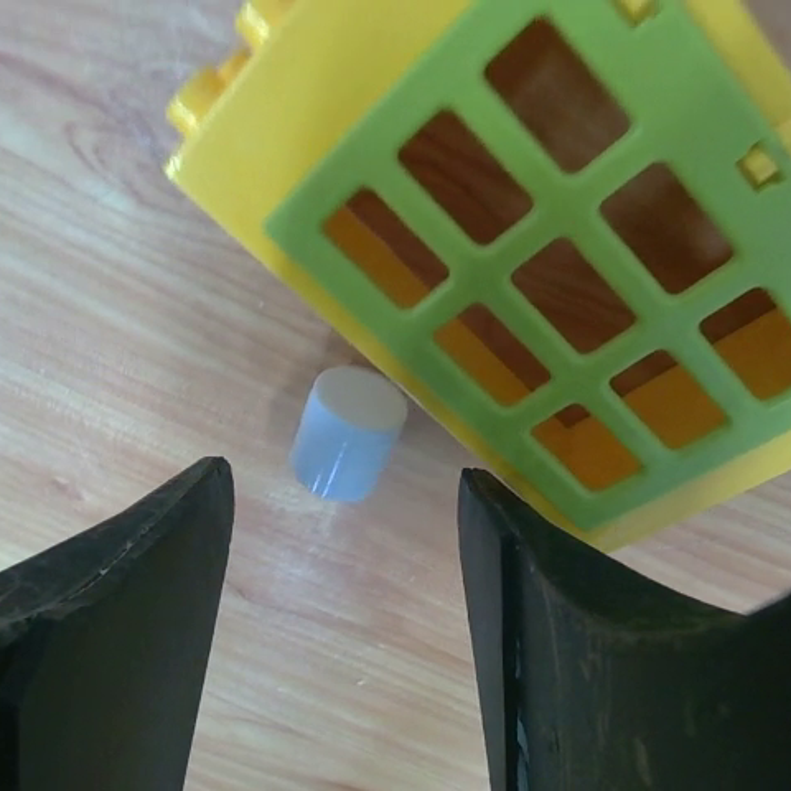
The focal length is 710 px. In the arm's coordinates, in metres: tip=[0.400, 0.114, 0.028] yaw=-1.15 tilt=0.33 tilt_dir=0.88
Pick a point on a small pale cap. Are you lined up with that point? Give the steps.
Small pale cap: pixel (348, 434)
Going straight down, the gripper lands at: (342, 477)
Gap right in the picture ≈ 0.002 m
Gap up in the picture ≈ 0.013 m
Picture right, in the arm's axes = (cos(yaw), sin(yaw)) = (cos(-1.15), sin(-1.15)) = (0.408, -0.913)
Picture up, in the arm's axes = (-sin(yaw), cos(yaw)) = (0.913, 0.408)
Move = gap right * picture right + gap up * picture up = 0.002 * (0.408, -0.913) + 0.013 * (0.913, 0.408) = (0.013, 0.003) m
Goal = tip + move = (0.400, 0.114) + (0.013, 0.003) = (0.413, 0.117) m
Distance to move = sqrt(0.013^2 + 0.003^2) = 0.013 m
Lined up (within 0.02 m)? 0.013 < 0.02, so yes
